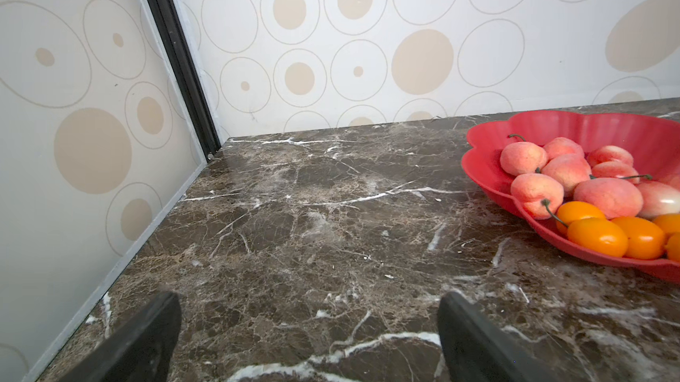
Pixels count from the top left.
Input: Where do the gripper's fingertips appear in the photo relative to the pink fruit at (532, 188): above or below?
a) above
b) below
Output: b
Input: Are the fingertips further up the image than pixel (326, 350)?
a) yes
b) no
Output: a
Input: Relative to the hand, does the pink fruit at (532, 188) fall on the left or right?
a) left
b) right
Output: b
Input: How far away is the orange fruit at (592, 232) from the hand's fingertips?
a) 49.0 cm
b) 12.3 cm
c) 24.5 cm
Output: c
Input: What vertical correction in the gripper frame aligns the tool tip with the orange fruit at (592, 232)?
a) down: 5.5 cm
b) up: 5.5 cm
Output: a
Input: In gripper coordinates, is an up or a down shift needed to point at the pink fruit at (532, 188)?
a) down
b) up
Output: a
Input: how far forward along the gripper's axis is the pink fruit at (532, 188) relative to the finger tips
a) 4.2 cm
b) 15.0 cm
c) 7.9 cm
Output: b
